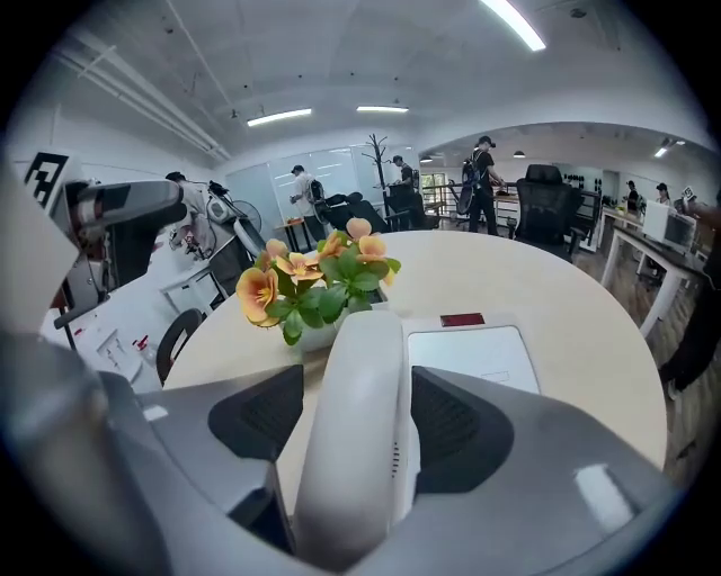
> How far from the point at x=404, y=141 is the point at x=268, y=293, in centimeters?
about 587.2 cm
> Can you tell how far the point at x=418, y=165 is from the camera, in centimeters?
about 440.6 cm
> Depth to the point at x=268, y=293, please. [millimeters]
about 164 mm
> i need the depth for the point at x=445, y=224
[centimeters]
about 378.9 cm
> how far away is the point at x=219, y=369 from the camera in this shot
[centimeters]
about 23.0 cm
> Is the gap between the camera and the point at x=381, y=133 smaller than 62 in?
no
